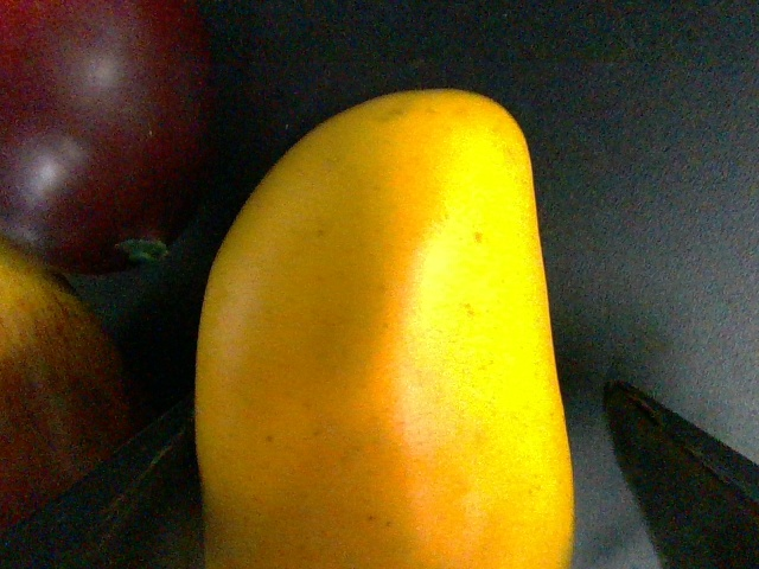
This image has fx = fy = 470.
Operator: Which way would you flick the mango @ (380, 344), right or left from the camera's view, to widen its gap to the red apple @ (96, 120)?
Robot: right
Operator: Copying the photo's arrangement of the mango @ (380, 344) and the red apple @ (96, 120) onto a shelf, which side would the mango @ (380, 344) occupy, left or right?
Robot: right
